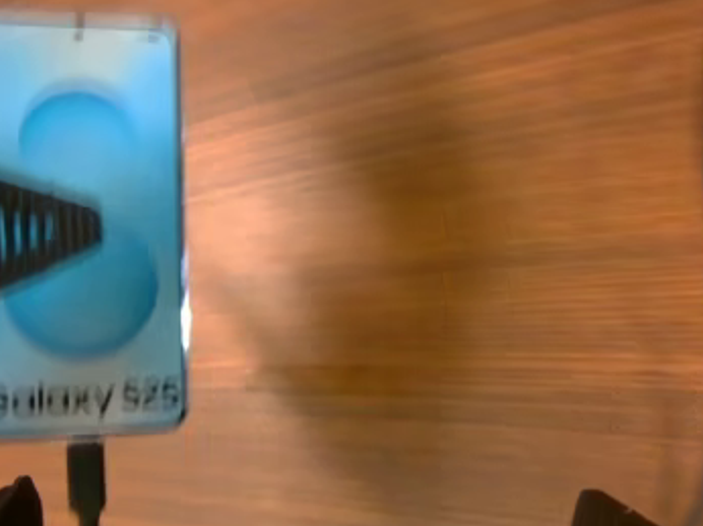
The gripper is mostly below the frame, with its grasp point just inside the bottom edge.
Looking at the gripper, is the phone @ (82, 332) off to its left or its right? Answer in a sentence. To bring the tool in line with the phone, nudge it left.
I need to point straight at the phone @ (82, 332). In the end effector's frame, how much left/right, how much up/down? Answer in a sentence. The in-plane displacement from the gripper axis to the phone @ (82, 332) amounts to 7.4 cm left and 3.6 cm down.
